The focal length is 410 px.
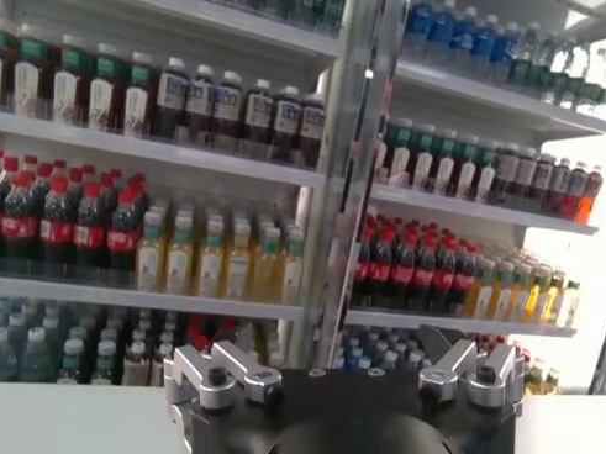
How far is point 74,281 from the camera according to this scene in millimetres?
949

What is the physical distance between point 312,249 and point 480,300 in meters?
0.572

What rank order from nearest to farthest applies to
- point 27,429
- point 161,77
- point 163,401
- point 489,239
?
point 27,429, point 163,401, point 161,77, point 489,239

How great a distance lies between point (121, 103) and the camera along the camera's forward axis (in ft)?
3.131

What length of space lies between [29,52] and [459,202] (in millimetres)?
1121

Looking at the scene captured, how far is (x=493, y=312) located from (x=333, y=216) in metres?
0.666

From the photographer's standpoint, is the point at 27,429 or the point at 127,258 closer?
the point at 27,429

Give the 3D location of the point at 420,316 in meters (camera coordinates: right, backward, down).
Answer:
(0.346, -1.183, 0.263)

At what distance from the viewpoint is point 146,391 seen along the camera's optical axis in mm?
500

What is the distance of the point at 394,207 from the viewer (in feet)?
4.880

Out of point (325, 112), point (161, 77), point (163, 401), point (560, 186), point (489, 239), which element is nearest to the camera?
point (163, 401)

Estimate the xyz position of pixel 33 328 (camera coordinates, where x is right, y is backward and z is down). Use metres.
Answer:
(-0.640, -0.975, 0.242)

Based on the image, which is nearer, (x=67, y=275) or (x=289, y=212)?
(x=67, y=275)

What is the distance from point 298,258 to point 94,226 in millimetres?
493

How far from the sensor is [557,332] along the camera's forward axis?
4.370 feet

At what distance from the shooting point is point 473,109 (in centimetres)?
133.6

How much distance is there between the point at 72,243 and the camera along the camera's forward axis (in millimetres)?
947

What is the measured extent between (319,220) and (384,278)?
0.852ft

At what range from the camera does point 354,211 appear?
96.7cm

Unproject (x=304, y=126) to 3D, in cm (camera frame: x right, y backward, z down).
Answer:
(0.5, -106.4, -26.1)

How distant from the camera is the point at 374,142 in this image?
3.123 feet

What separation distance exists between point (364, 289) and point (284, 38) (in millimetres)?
692

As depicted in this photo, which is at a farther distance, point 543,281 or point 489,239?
point 489,239
